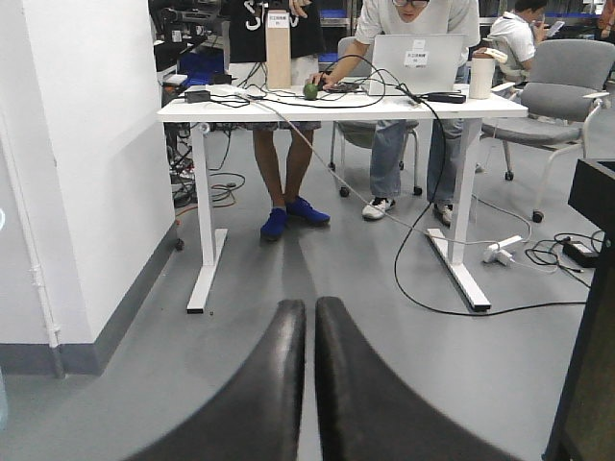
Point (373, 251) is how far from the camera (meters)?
approx. 2.19 m
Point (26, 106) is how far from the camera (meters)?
approx. 1.20 m
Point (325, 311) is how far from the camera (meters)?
approx. 0.11 m
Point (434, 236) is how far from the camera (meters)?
approx. 2.18 m
